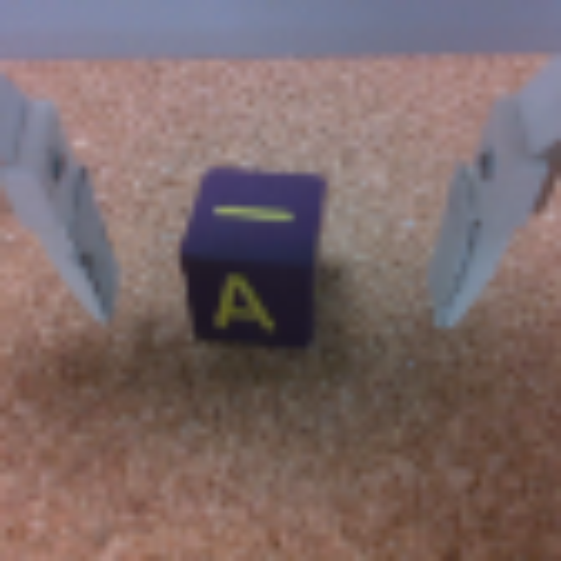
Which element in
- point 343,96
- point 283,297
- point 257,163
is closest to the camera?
point 283,297

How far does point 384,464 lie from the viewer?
173 mm

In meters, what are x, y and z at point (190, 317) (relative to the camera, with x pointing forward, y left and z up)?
(0.192, 0.027, -0.010)

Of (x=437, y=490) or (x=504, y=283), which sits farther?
(x=504, y=283)

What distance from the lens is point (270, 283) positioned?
178mm

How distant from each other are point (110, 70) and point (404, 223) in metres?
0.144

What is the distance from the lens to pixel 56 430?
0.593 feet

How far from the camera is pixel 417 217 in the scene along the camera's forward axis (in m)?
0.231

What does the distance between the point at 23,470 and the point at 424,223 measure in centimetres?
13.8

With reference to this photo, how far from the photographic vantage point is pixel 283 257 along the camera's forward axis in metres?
0.172

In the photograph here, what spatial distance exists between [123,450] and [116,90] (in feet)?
0.529

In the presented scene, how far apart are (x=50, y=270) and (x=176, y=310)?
44 mm

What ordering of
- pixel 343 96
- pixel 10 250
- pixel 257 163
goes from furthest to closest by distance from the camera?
pixel 343 96, pixel 257 163, pixel 10 250

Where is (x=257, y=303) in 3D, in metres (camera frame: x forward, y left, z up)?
(0.184, 0.008, -0.006)

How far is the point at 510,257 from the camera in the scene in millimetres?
218

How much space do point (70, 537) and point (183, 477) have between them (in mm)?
28

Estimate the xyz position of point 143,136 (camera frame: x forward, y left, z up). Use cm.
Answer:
(26.2, 5.3, 5.4)

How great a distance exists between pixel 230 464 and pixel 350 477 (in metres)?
0.030

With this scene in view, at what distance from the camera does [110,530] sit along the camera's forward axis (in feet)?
0.536

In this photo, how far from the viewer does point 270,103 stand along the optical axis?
0.275m

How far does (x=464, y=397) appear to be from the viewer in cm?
18.5

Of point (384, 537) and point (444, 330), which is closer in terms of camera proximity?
point (384, 537)

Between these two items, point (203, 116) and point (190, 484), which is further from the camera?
point (203, 116)
